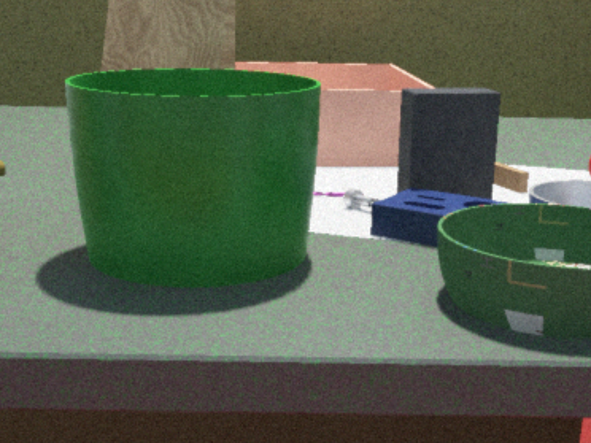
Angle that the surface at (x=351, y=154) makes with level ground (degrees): 90
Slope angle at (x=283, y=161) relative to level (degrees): 87
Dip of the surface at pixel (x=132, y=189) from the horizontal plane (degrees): 86
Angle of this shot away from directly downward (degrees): 75
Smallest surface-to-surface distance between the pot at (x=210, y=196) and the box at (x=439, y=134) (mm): 102
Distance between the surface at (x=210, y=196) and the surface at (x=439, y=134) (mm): 234
